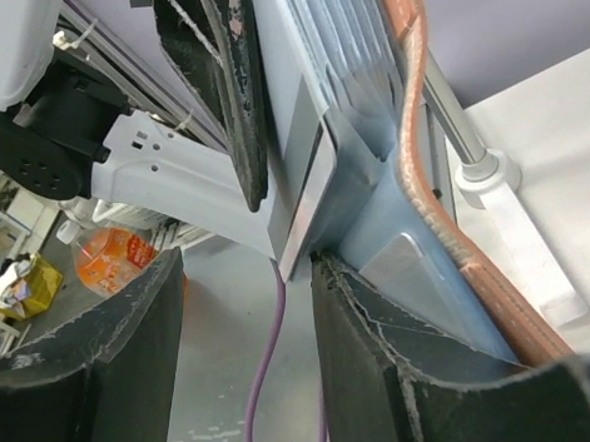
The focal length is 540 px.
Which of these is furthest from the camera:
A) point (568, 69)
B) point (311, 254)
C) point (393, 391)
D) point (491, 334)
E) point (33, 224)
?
point (33, 224)

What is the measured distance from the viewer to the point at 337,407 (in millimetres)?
101

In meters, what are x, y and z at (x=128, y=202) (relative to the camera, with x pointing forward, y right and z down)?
(0.410, -0.129, -0.015)

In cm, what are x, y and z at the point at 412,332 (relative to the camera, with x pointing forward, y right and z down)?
(9.1, 1.9, 1.8)

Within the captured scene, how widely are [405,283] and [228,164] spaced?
0.324 m

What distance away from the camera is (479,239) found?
53.5cm

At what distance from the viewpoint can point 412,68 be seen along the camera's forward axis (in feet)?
0.297

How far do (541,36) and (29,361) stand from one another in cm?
66.8

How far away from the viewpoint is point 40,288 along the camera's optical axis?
11.056 feet

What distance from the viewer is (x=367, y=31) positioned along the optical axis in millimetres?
97

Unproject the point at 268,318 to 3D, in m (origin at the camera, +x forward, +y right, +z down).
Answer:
(0.667, -0.034, 0.119)

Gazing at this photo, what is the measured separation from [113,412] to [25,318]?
3.862m

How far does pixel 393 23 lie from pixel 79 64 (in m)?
0.360

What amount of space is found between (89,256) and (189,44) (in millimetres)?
644

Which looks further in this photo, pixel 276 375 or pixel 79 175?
pixel 276 375

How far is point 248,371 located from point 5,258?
3.753 m

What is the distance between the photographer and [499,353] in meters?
0.093

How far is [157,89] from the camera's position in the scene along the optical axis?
71.5 centimetres

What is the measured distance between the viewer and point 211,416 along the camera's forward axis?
24.81 inches

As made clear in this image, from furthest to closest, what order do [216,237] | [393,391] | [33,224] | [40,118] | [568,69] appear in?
[33,224] → [216,237] → [568,69] → [40,118] → [393,391]

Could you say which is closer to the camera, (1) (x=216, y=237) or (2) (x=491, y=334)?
(2) (x=491, y=334)

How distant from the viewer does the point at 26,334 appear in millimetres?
3380

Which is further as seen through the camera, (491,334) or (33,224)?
(33,224)
